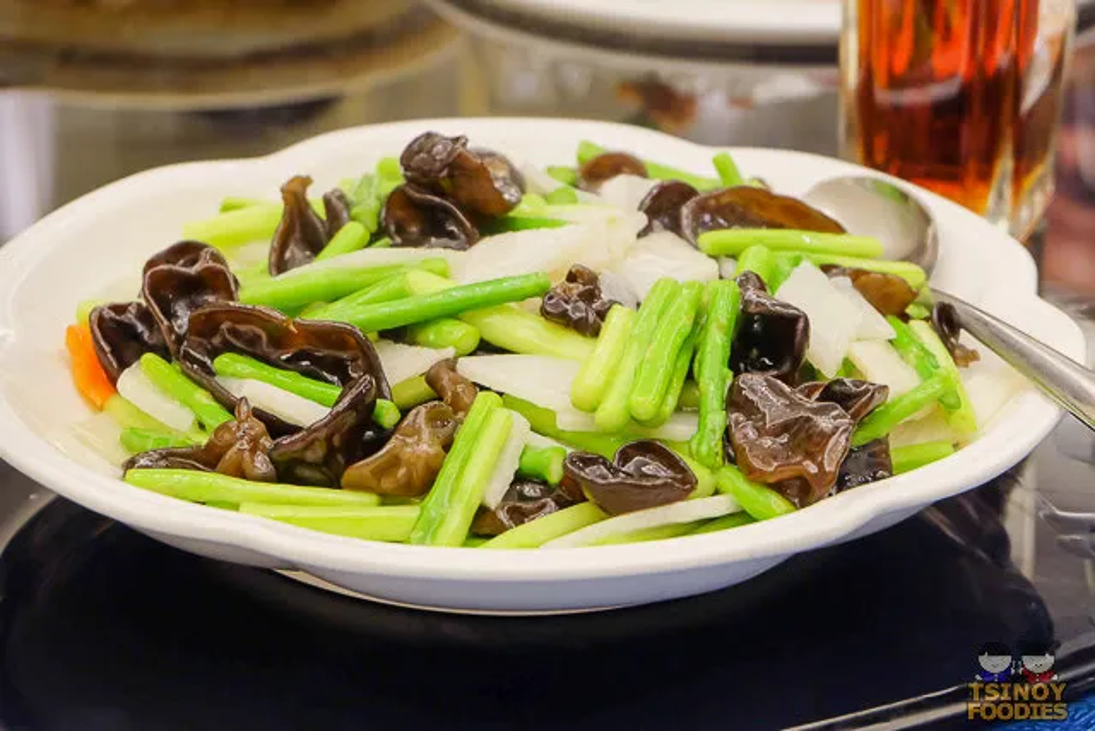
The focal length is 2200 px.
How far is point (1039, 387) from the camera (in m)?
0.540
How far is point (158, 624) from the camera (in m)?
0.520
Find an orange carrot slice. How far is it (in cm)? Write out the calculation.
Pixel: (88, 367)
Edges: (72, 326), (101, 408)
Span in pixels = sqrt((101 - 72)**2 + (408 - 326)**2) = 87 px
True span ~ 2.3 cm
Depth = focal length * true span / span in pixels = 2200 * 2.3 / 87 = 58.2 cm
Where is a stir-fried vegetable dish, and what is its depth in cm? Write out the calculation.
Pixel: (524, 351)
Edges: (72, 358), (976, 351)
Span in pixels = sqrt((976 - 72)**2 + (358 - 351)**2) = 904 px
True span ~ 22.7 cm
Depth = focal length * true span / span in pixels = 2200 * 22.7 / 904 = 55.2 cm
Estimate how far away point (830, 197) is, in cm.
66.9
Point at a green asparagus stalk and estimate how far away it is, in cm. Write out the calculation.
Pixel: (240, 490)
Edges: (125, 478), (378, 502)
Span in pixels = sqrt((378 - 125)**2 + (502 - 478)**2) = 254 px
True span ~ 5.9 cm
Depth = focal length * true span / span in pixels = 2200 * 5.9 / 254 = 51.1 cm
